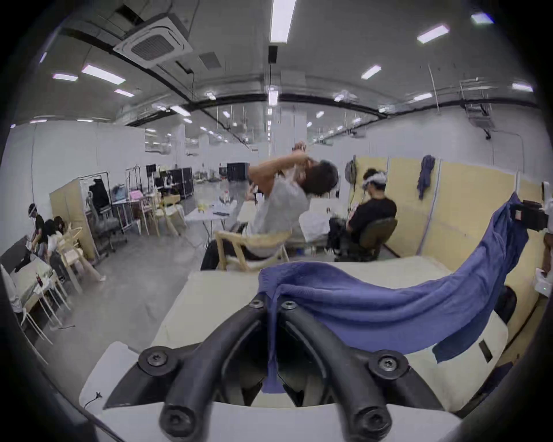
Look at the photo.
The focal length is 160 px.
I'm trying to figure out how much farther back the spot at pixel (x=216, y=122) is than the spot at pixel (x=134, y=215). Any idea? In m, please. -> 3.99 m
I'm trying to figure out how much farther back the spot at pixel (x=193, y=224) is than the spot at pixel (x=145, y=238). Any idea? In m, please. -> 0.72 m
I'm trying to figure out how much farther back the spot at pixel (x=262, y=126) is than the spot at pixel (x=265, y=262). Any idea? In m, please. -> 5.97 m
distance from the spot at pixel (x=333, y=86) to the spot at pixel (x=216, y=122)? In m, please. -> 5.74 m
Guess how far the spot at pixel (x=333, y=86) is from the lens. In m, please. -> 5.21 m
